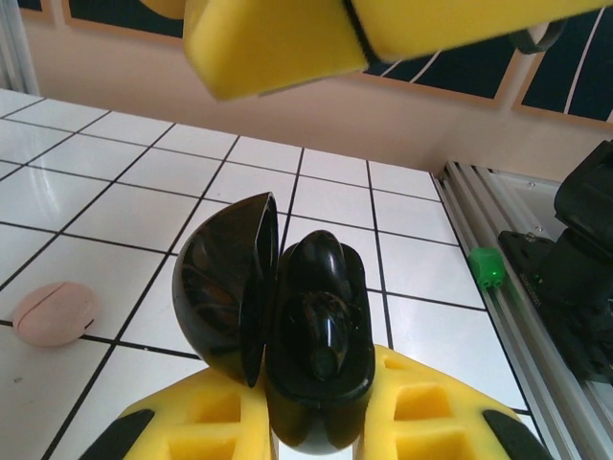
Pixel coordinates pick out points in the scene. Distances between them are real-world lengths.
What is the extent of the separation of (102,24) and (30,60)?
0.14 m

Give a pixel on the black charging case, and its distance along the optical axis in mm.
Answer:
(288, 403), 62 mm

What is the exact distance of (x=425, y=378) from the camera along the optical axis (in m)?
0.07

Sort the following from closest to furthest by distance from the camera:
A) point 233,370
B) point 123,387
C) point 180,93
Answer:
point 233,370, point 123,387, point 180,93

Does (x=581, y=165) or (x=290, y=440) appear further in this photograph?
(x=581, y=165)

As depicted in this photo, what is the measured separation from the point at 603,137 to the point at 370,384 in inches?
29.06

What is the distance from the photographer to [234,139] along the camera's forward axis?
56.8 cm

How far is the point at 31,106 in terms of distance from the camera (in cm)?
54.0

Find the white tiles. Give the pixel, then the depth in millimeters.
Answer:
(106, 210), 378 millimeters

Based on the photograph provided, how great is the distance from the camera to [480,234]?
0.48 m

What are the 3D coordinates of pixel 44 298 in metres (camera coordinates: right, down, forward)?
(-0.177, 0.045, 0.256)

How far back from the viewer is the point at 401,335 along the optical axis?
0.31m

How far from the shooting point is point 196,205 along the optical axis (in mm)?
411

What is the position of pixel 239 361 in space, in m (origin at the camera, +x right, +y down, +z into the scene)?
(-0.010, 0.021, 0.060)

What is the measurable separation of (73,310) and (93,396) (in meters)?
0.06

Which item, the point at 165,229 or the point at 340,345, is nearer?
the point at 340,345

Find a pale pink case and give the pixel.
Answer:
(54,314)

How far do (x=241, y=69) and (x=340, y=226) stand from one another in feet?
1.16

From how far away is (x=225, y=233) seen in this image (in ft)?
0.24

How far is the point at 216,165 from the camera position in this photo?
1.623 feet

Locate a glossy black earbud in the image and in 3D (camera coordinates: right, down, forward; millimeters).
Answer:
[320, 330], at (3, 16, 62)
